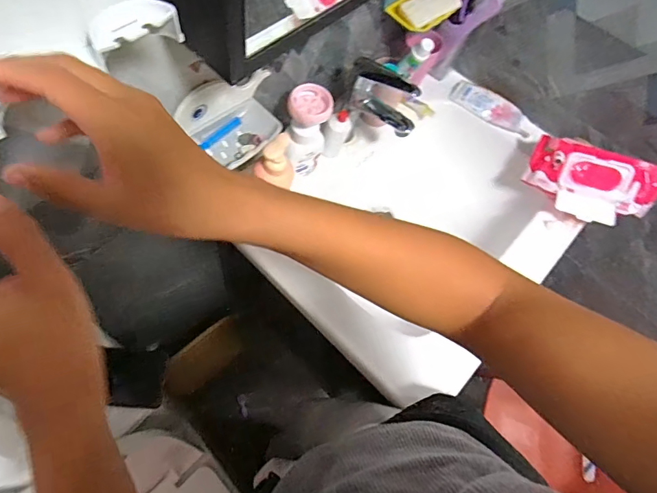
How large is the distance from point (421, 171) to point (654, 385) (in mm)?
659

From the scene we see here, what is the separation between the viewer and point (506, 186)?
2.739ft

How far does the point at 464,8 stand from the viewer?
2.345 feet

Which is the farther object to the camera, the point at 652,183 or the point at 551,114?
the point at 551,114

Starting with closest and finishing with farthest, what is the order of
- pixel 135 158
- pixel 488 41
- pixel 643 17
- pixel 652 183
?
pixel 135 158 < pixel 643 17 < pixel 652 183 < pixel 488 41

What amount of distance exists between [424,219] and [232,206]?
69.9 centimetres

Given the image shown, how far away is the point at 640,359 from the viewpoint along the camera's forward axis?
0.249 metres

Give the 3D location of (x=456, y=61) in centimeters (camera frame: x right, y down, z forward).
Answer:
(25.2, -37.1, 86.1)

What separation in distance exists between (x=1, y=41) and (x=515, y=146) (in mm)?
805

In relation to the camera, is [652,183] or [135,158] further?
[652,183]

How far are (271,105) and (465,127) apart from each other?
0.397 metres

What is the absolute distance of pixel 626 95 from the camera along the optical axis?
71.9cm

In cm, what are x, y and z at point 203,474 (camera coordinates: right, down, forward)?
(-24.2, 43.4, 82.6)

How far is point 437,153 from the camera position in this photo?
0.847 m

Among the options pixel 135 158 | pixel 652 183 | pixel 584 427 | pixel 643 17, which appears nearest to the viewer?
pixel 135 158

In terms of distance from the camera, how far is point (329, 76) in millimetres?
720

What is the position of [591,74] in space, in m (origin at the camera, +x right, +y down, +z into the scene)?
(0.428, -0.284, 0.729)

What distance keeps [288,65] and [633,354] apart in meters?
0.523

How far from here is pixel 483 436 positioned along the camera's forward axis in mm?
496

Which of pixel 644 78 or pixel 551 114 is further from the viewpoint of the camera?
pixel 551 114

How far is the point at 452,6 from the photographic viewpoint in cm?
70.1

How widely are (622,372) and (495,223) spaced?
2.086 ft

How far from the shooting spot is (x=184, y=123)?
19.55 inches
